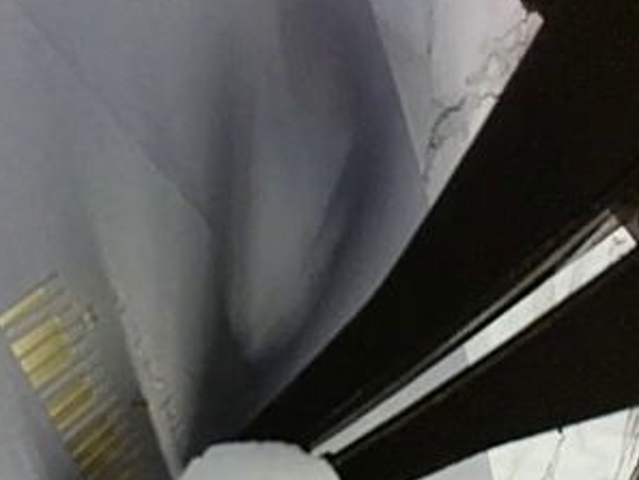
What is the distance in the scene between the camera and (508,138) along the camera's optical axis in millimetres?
75

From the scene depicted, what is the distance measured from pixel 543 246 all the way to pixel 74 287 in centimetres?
5.2

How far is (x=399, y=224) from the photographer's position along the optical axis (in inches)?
5.32

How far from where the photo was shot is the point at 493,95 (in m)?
0.168

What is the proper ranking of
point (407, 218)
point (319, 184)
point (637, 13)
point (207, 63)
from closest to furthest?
point (637, 13) < point (207, 63) < point (319, 184) < point (407, 218)

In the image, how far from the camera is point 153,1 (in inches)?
3.46

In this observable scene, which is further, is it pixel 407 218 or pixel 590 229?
pixel 407 218

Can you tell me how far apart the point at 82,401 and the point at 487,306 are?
0.157 ft

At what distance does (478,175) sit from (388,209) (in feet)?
0.183

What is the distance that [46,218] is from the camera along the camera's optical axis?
3.04 inches

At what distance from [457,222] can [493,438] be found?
23 millimetres

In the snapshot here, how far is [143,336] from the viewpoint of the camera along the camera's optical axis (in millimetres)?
89

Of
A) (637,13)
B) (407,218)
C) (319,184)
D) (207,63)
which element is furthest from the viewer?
(407,218)

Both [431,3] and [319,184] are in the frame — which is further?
[431,3]

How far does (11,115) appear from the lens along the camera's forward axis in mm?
73

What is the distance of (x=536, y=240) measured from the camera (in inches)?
2.89

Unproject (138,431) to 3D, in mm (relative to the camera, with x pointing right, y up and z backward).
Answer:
(-23, -24, -89)

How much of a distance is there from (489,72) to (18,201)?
0.401ft

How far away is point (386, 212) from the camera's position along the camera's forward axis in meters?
0.132

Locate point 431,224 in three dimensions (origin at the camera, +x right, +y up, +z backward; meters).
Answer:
(0.012, 0.002, -0.079)

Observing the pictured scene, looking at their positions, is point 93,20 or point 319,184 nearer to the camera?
point 93,20

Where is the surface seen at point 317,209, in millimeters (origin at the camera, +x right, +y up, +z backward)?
(0, 5, -115)
